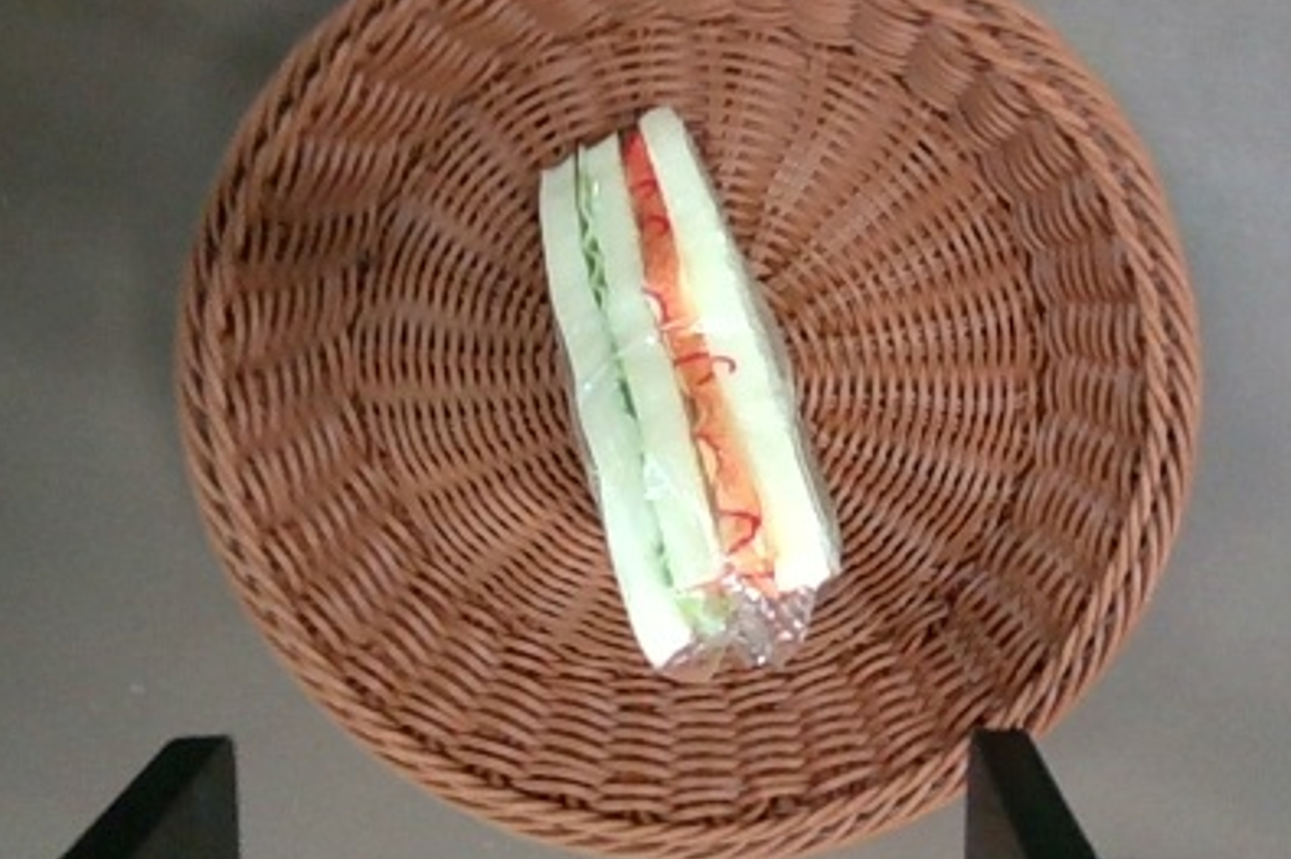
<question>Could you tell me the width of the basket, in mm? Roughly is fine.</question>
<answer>288</answer>
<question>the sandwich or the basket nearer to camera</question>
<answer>sandwich</answer>
